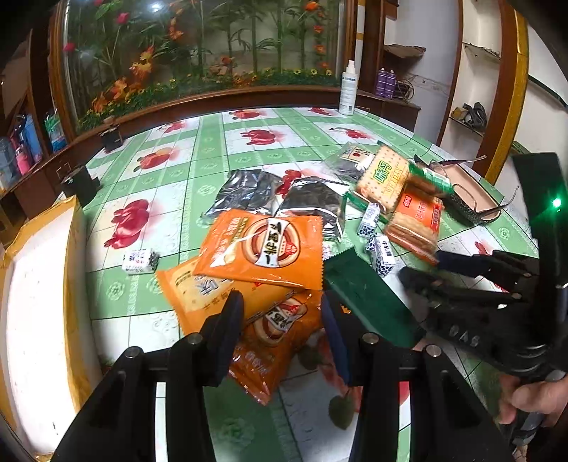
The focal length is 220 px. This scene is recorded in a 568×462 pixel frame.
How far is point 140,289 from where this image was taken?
0.158m

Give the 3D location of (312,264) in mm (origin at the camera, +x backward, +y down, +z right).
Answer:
(-149, 18, 21)

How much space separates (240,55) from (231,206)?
4.121 feet

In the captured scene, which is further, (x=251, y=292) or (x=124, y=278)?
(x=124, y=278)

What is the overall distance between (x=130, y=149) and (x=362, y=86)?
155.0 centimetres

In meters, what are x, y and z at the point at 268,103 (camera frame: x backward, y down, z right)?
(-1.090, -0.781, -0.080)

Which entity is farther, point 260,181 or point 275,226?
point 260,181

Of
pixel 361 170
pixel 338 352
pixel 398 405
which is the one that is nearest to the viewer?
pixel 398 405

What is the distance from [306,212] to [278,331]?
0.352 feet

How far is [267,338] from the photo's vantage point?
0.121 meters

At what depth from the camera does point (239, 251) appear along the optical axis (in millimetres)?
148

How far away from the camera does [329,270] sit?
0.546ft

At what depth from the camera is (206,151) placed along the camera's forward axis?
339 mm

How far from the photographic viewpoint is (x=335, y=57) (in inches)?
40.37

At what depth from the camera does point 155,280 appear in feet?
0.544

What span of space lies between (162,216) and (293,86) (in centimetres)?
122.0

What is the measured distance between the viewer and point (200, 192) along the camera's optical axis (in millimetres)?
254

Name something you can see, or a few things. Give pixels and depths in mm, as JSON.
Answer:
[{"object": "table", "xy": [213, 149], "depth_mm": 347}, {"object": "green pouch", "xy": [369, 302], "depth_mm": 148}, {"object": "lowest orange bag", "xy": [273, 341], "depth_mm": 120}]
